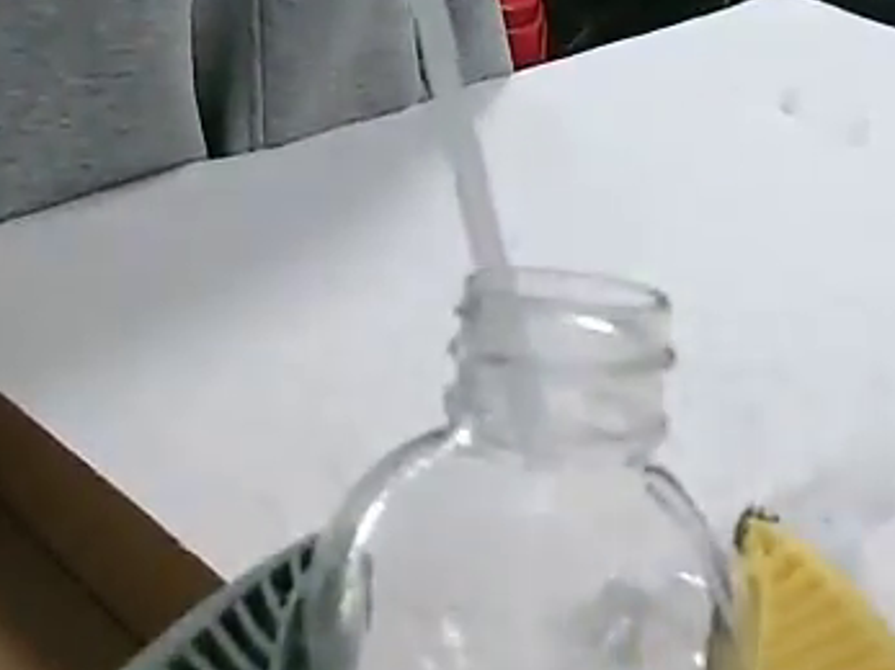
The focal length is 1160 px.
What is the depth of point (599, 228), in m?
0.51
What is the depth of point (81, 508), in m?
0.32
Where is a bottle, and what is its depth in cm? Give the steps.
Location: (522, 617)
Endpoints: (303, 596), (731, 596)
Size in the image = 731 - 303 = 428 px
Real size ≈ 4.0 cm
Depth = focal length · real size / size in the image = 1160 · 4.0 / 428 = 10.8 cm
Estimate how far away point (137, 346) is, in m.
0.44
